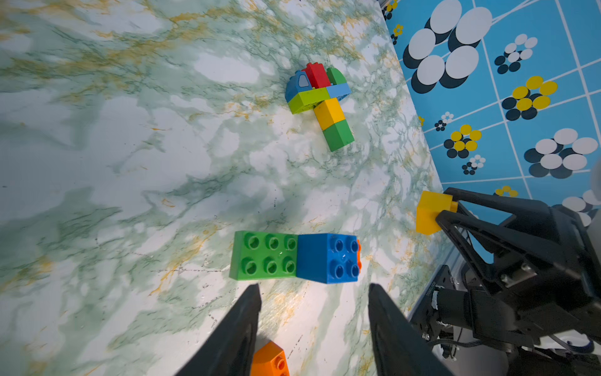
[request] How far would my fingertips travel in a straight line to get to the yellow square seen at 328,110 (meters)? Just the number.
[reply] 0.290
[request] Check: the blue brick seen at 326,256 lies to the left of the end effector? True or false?
[reply] false
[request] Determine whether the green square seen at 264,253 is within 0.032 m of the end-effector fingertips. True or false?
[reply] false
[request] how much further does the gripper need to advance to be level with the blue brick seen at 326,256
I need it in meters. Just the number.
[reply] 0.046
